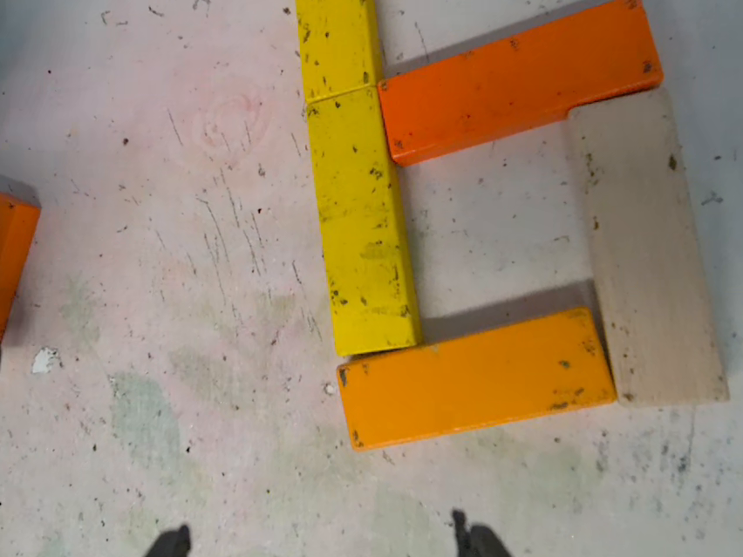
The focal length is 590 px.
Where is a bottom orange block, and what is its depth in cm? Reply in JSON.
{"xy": [525, 370], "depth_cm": 18.9}
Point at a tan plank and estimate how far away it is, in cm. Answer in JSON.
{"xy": [624, 139], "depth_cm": 18.6}
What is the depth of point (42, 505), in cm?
27.1
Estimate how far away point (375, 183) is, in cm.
21.5
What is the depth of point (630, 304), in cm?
18.0
